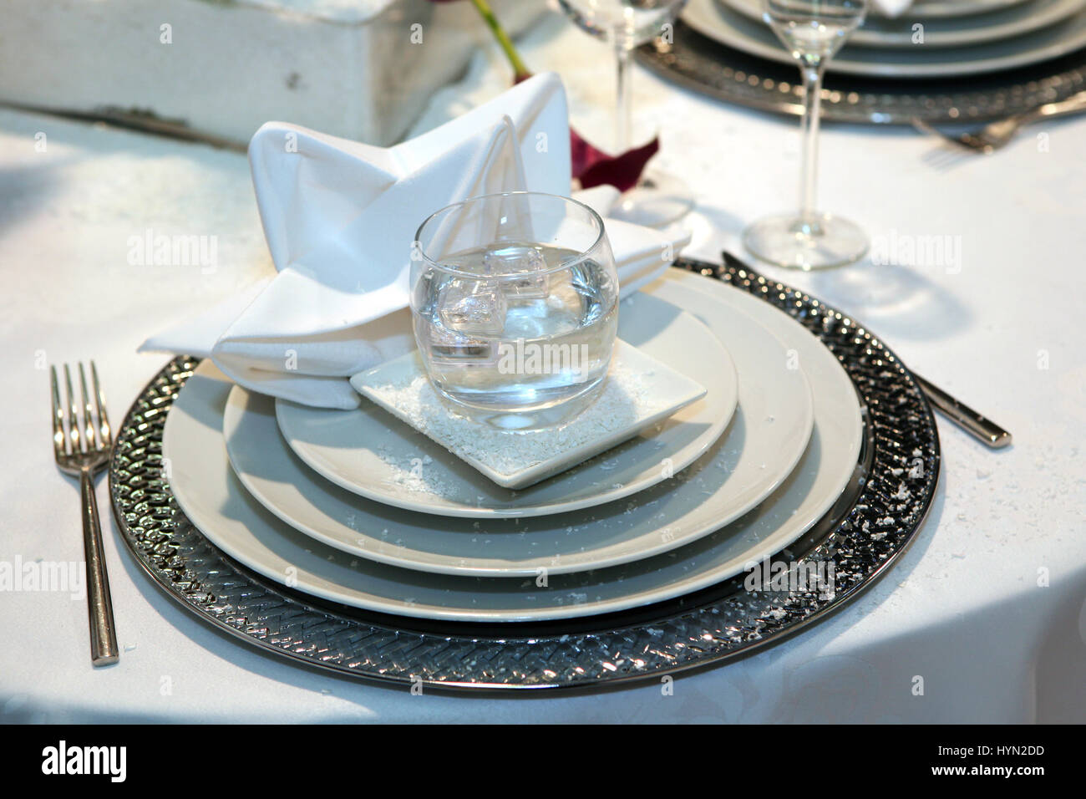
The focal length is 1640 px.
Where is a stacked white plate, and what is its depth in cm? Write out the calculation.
Location: (543, 531)
Edges: (195, 525), (858, 438)
Apparent span = sqrt((858 - 195)**2 + (525 - 438)**2) = 669 px
True span ~ 25.5 cm
Distance from the camera = focal length * true span / apparent span = 1640 * 25.5 / 669 = 62.5 cm
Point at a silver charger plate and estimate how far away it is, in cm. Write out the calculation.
Location: (553, 644)
Edges: (169, 592), (924, 514)
Apparent span = sqrt((924 - 169)**2 + (592 - 514)**2) = 759 px
True span ~ 28.1 cm
Distance from the camera = focal length * true span / apparent span = 1640 * 28.1 / 759 = 60.7 cm
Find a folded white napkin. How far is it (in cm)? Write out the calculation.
Location: (375, 235)
Edges: (140, 348), (565, 139)
Apparent span = sqrt((565 - 140)**2 + (348 - 139)**2) = 474 px
True span ~ 19.9 cm
Distance from the camera = focal length * true span / apparent span = 1640 * 19.9 / 474 = 68.9 cm
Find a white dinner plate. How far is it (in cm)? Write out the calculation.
Location: (516, 597)
Edges: (206, 531), (847, 477)
Apparent span = sqrt((847 - 206)**2 + (531 - 477)**2) = 643 px
True span ~ 24.3 cm
Distance from the camera = focal length * true span / apparent span = 1640 * 24.3 / 643 = 62.0 cm
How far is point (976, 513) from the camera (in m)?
0.658
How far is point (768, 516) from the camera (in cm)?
62.6
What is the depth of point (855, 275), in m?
0.840
